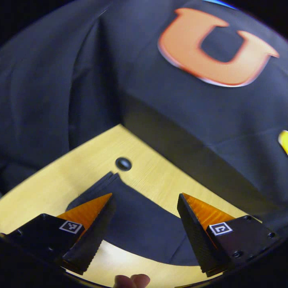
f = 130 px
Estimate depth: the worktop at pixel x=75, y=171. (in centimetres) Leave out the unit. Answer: 30.0
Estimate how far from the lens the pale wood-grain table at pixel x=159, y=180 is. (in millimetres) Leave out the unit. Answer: 387
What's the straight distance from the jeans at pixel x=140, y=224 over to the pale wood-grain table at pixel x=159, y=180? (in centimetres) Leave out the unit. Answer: 17.2
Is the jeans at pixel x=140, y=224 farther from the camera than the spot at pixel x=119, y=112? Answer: No
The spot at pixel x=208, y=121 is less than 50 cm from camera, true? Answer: Yes
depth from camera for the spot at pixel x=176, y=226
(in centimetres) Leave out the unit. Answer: 27.7
